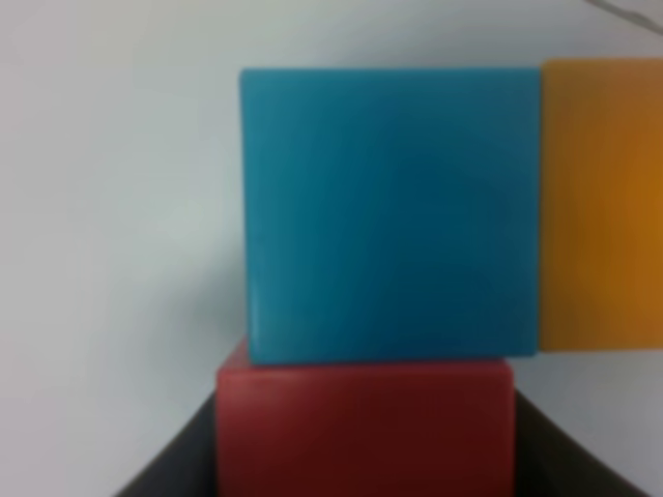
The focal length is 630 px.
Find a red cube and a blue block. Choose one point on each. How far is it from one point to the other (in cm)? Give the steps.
Red cube: at (415, 429), depth ~ 10.0 cm
Blue block: at (392, 180), depth ~ 9.8 cm
Offset across the image ~ 3.9 cm
Depth offset = 10.0 - 9.8 = 0.2 cm
Straight-line distance = sqrt(offset across the image**2 + depth offset**2) = sqrt(3.9**2 + 0.2**2) = 3.9 cm
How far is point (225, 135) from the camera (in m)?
0.18
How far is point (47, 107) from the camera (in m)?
0.18
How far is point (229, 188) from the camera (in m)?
0.18
